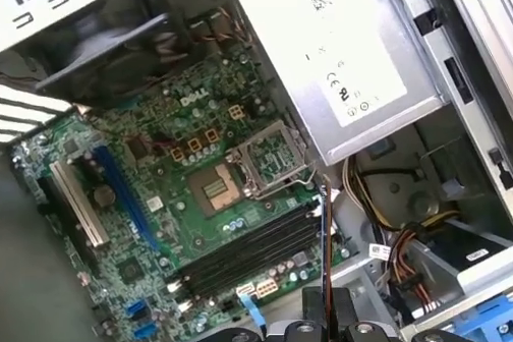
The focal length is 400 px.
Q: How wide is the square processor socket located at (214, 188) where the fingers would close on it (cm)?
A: Around 4.0 cm, I'd say.
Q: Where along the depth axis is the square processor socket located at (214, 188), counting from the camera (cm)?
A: Depth: 37.7 cm.
